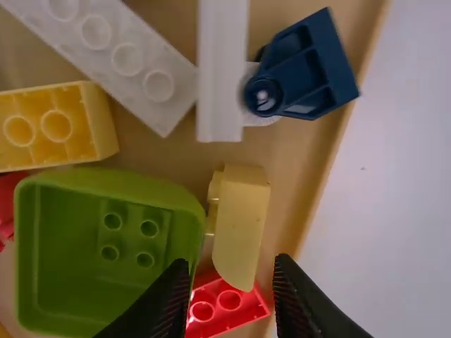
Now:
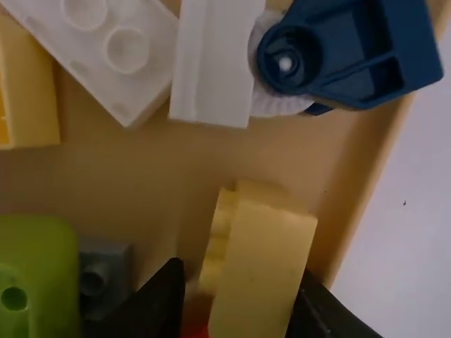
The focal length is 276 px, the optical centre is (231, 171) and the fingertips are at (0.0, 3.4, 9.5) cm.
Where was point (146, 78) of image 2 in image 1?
[174, 104]
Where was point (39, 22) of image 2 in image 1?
[101, 74]
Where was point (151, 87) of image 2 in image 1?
[178, 110]
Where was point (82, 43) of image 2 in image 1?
[129, 84]
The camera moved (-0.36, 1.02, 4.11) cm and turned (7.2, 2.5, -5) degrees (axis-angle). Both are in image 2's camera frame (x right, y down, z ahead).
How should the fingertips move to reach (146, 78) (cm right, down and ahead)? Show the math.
Same point in image 1: (174, 104)
Lens distortion: small
Without the rotation = (174, 104) rotated by (-7.2, -2.5, 5) degrees = (167, 134)
Parallax in y = 134 − 78 = 56 px
Pixels from centre = 134 − 171 = -37 px
Depth = (focal length × move down − pixels from centre × move ahead) / parallax = (276 × 1.02 − (-37) × 4.11) / 56 = (281.52 − (-152.07)) / 56 = 433.59 / 56 = 7.7 cm
Right of the camera = (x − centre x) × depth / focal length = (146 − 231) × 7.7 / 276 = -2.4 cm
Down from the camera = (y − centre y) × depth / focal length = (78 − 171) × 7.7 / 276 = -2.6 cm
From the fingertips = (right, down, depth) − fingertips = (-2.4, -2.6, 7.7) − (0.0, 3.4, 9.5) = (-2.4, -6.0, -1.8) cm
Between the fingers? no
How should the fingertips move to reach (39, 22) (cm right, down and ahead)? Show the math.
Same point in image 1: (101, 74)
Lens distortion: small
Without the rotation = (101, 74) rotated by (-7.2, -2.5, 5) degrees = (99, 99)
Parallax in y = 99 − 22 = 77 px
Pixels from centre = 99 − 171 = -72 px
Depth = (focal length × move down − pixels from centre × move ahead) / parallax = (276 × 1.02 − (-72) × 4.11) / 77 = (281.52 − (-295.92)) / 77 = 577.44 / 77 = 7.5 cm
Right of the camera = (x − centre x) × depth / focal length = (39 − 231) × 7.5 / 276 = -5.2 cm
Down from the camera = (y − centre y) × depth / focal length = (22 − 171) × 7.5 / 276 = -4.0 cm
From the fingertips = (right, down, depth) − fingertips = (-5.2, -4.0, 7.5) − (0.0, 3.4, 9.5) = (-5.2, -7.4, -2.0) cm
Between the fingers? no
